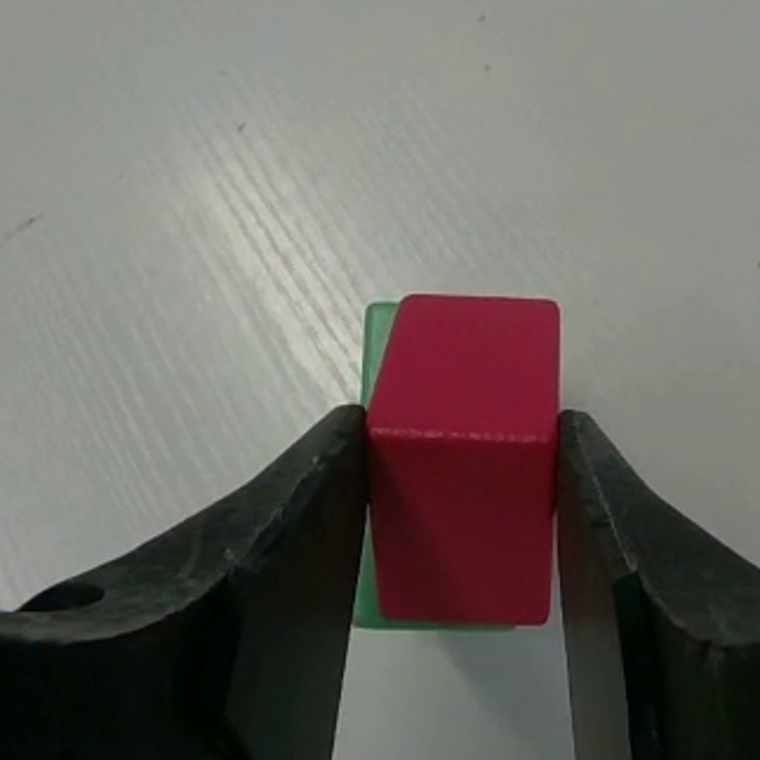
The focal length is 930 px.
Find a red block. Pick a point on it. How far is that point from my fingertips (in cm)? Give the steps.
Where the fingertips would meet: pixel (459, 432), depth ~ 14.9 cm
Red block: pixel (462, 424), depth ~ 14.3 cm
Forward = object depth - fingertip depth = 14.3 - 14.9 = -0.6 cm
Right of the fingertips ~ 0.1 cm
Down from the fingertips ~ -0.2 cm
Straight-line distance = sqrt(forward**2 + right**2 + down**2) = sqrt((-0.6)**2 + 0.1**2 + (-0.2)**2) = 0.6 cm
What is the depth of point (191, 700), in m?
0.063
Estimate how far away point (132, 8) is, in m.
0.275
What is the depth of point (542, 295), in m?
0.252
